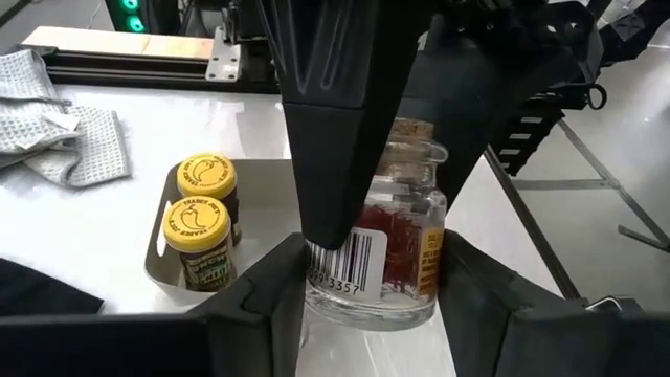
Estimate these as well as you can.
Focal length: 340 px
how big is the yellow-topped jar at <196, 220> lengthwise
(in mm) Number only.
83
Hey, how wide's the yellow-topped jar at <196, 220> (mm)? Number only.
46
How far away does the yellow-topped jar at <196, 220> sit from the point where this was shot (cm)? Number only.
26.0
